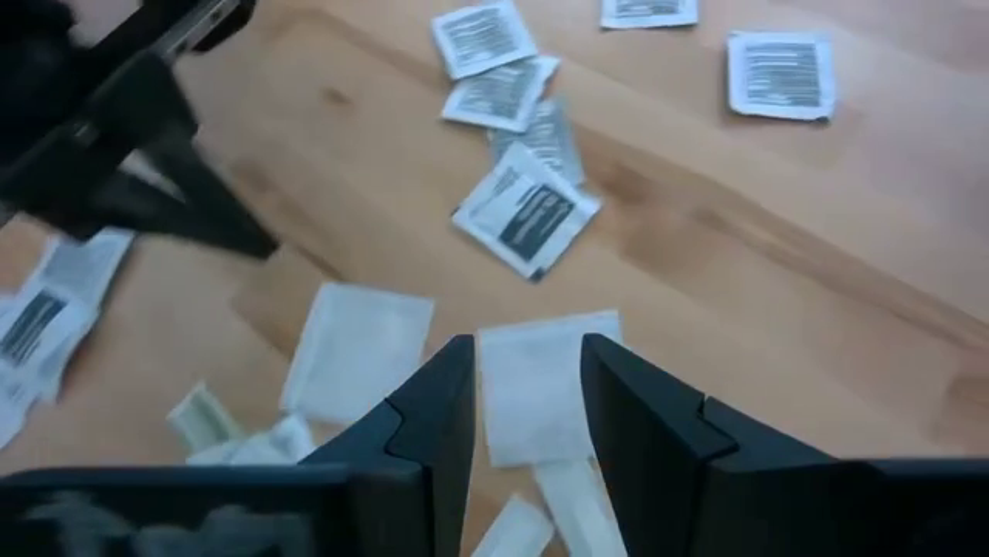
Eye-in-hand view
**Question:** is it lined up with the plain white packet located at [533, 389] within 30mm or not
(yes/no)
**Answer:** No.

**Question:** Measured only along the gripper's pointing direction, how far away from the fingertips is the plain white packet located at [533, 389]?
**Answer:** 0.091m.

